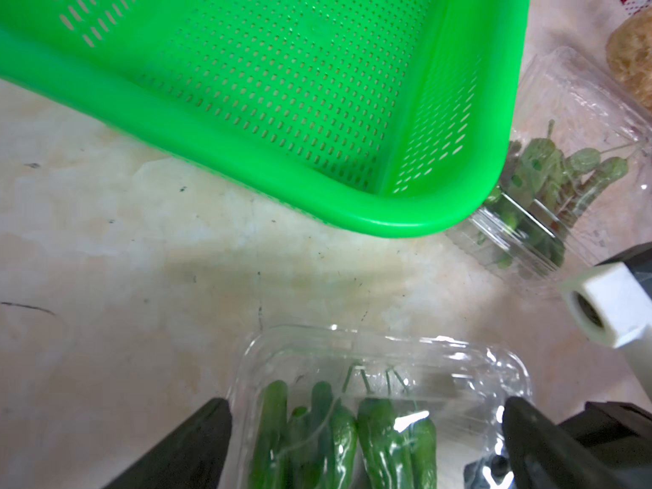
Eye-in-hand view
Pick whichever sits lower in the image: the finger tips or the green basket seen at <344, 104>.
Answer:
the finger tips
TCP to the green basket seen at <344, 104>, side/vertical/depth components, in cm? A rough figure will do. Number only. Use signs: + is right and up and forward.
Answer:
(-1, +8, +19)
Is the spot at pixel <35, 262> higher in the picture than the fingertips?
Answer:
yes
